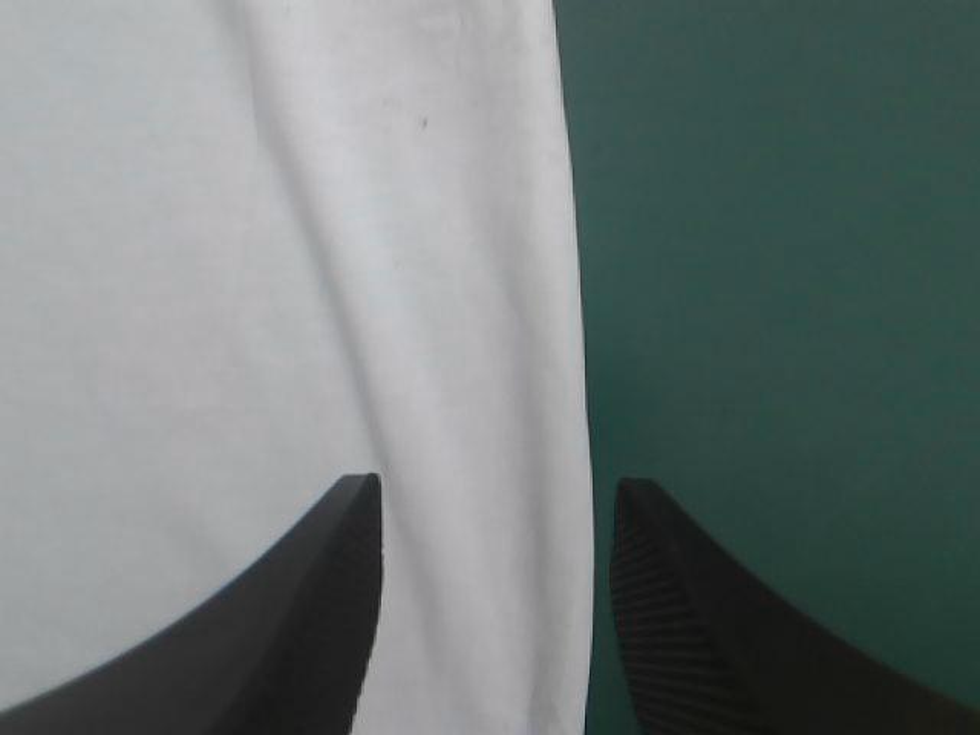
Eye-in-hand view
From the wrist cam's point of view, where is the T-shirt near 231,231 relative to the gripper's aim, horizontally and vertically? Tell me briefly. Answer: Shift it 9.8 centimeters to the left and 0.8 centimeters up.
From the wrist cam's point of view, where is the teal-green cover near 766,231 relative to the gripper's aim, horizontally and vertically? Tell me briefly. Answer: Shift it 9.9 centimeters to the right and 1.0 centimeters up.
